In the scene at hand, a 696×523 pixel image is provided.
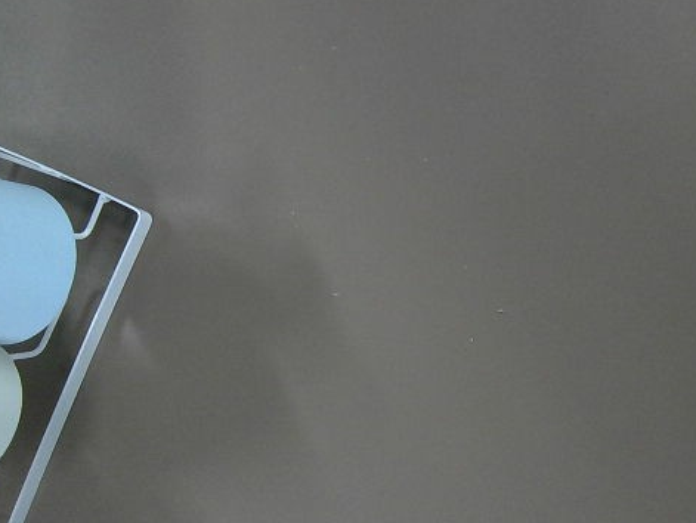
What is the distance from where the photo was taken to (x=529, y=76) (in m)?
0.373

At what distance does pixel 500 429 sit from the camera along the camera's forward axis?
35.7 centimetres

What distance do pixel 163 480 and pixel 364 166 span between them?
0.210 metres

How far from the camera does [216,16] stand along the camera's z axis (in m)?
0.409

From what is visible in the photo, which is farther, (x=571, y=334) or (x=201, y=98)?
(x=201, y=98)

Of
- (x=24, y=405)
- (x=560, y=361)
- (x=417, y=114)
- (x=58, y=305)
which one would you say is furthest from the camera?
(x=24, y=405)

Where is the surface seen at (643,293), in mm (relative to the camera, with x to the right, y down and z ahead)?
(154, 16, 351)

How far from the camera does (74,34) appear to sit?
0.424 metres

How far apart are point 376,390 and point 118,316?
0.509 feet

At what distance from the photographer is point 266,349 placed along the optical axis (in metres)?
0.385

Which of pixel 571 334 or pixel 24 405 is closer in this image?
pixel 571 334

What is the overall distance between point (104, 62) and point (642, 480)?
381 millimetres

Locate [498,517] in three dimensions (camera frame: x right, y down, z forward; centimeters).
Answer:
(8.0, 13.6, 35.3)

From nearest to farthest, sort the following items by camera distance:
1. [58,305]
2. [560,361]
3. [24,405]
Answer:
[58,305] → [560,361] → [24,405]

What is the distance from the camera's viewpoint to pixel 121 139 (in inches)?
16.23

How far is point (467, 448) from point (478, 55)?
21.3 centimetres

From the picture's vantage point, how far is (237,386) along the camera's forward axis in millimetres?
386

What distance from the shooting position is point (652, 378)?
13.61 inches

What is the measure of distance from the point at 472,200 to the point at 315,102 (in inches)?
4.09

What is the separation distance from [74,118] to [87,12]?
64 mm

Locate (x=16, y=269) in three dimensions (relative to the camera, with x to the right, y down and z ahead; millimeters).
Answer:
(-139, 4, 297)

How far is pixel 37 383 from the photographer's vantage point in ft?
1.337

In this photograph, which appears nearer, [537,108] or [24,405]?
[537,108]
